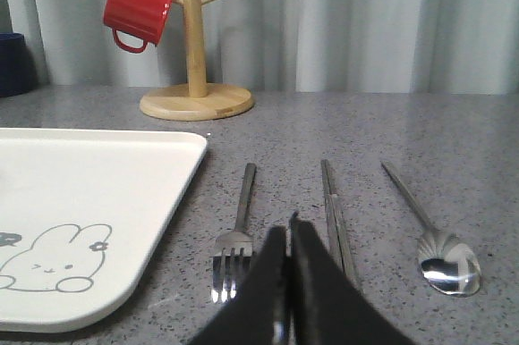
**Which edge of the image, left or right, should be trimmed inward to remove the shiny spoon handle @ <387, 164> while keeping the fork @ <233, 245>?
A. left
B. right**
B

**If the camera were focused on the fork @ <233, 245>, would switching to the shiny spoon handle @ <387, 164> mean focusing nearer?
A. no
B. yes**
A

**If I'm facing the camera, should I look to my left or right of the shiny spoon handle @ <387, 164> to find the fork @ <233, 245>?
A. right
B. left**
A

